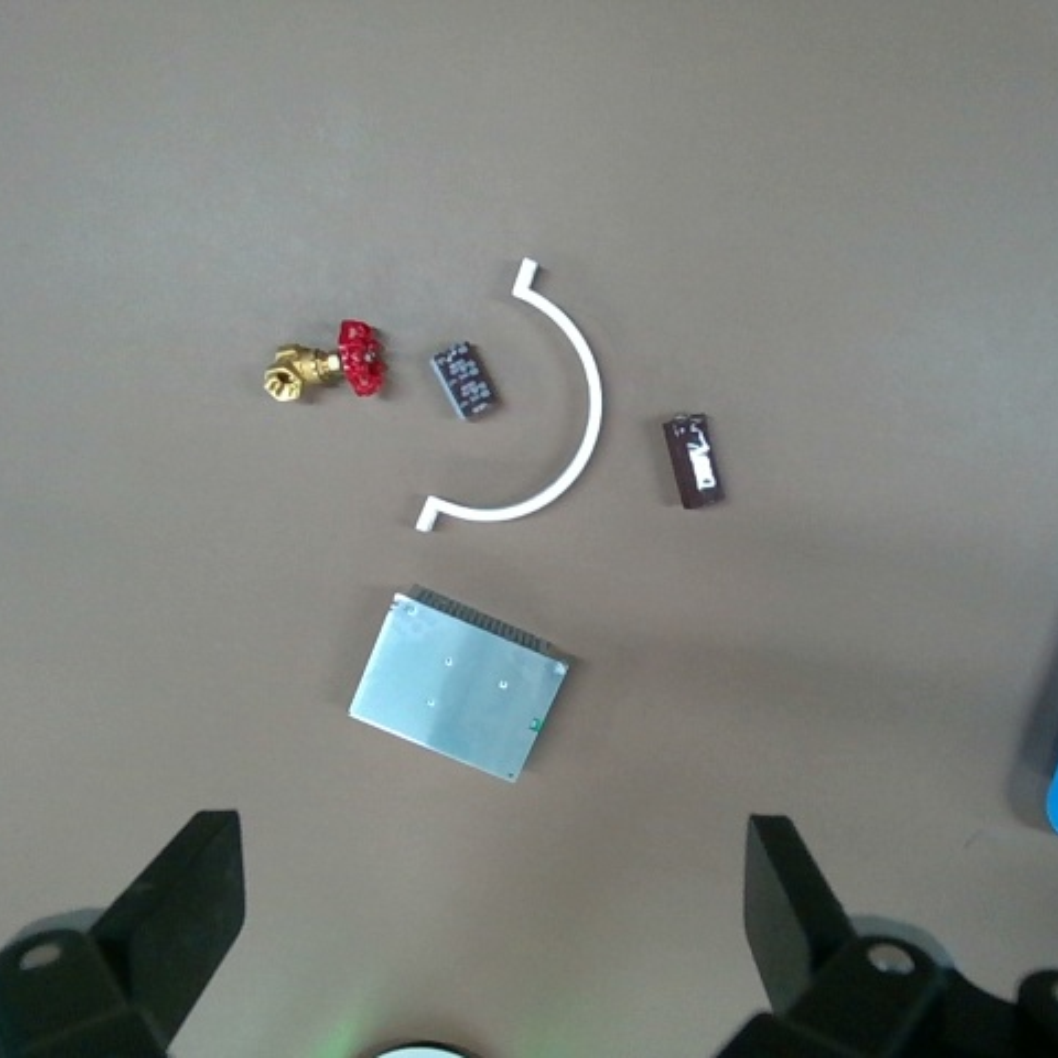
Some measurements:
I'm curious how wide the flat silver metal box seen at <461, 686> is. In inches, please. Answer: Approx. 5.2 in
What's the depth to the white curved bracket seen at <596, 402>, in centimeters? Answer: Approx. 58.1 cm
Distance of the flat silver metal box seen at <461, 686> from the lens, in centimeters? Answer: Approx. 60.1 cm
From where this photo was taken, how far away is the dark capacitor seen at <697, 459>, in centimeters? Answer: Approx. 58.3 cm
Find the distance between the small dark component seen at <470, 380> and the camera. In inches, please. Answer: Approx. 22.7 in
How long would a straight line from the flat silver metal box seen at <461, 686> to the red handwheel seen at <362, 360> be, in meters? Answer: Approx. 0.233 m
